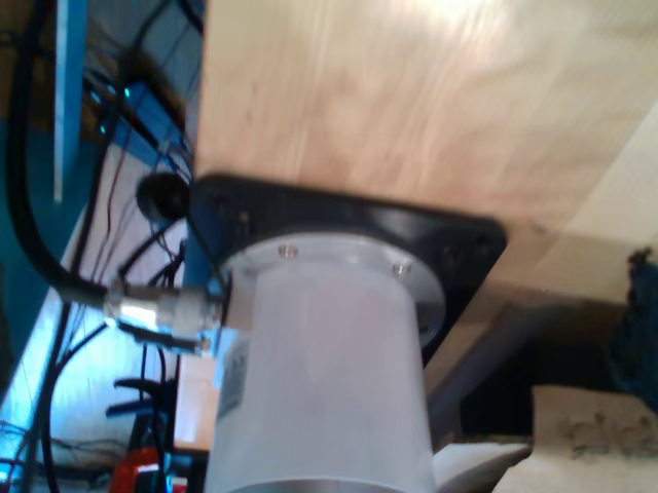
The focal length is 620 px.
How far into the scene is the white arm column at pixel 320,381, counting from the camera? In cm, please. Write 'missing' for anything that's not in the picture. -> 24.7 centimeters
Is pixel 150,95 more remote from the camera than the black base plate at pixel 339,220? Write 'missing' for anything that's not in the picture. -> yes
